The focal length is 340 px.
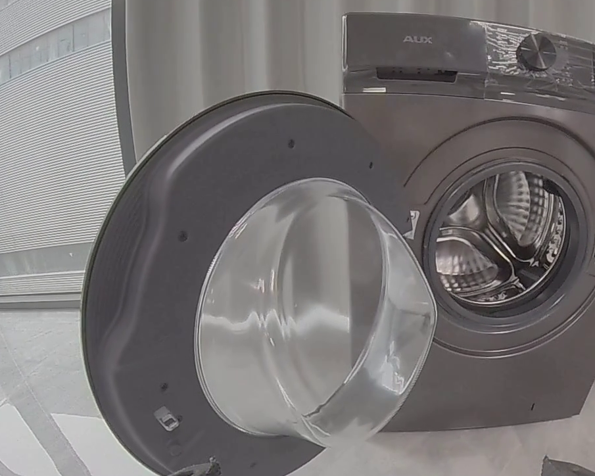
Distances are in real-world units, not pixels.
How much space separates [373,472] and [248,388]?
51.7 cm

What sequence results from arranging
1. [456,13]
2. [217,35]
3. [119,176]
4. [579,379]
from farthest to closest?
[119,176], [217,35], [456,13], [579,379]

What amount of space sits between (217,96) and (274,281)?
907 millimetres

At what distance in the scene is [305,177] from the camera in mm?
334

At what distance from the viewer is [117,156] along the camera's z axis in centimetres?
126.8

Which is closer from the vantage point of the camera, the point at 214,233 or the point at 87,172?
the point at 214,233

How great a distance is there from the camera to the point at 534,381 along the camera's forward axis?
58.0cm

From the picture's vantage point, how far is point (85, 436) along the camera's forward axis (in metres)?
0.777

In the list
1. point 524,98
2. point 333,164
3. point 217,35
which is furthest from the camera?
point 217,35

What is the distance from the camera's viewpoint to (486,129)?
1.555 ft

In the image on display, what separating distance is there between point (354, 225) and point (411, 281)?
101 millimetres

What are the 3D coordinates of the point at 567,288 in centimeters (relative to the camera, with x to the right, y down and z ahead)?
(50.5, 8.2, 51.8)

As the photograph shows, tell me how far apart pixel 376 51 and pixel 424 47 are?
7.0cm

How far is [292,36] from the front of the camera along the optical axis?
0.958 meters

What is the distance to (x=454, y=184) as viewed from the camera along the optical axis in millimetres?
509

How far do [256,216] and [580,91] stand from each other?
528 mm

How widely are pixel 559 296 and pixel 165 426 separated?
2.202ft

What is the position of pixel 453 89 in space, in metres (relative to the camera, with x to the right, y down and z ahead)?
(0.219, -0.228, 0.462)

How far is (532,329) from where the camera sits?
1.810ft

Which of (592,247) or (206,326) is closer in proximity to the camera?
(206,326)

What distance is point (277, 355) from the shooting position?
26.1cm

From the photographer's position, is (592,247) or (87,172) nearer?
(592,247)

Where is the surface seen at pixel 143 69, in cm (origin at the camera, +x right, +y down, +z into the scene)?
(-48.3, -52.0, 100.7)
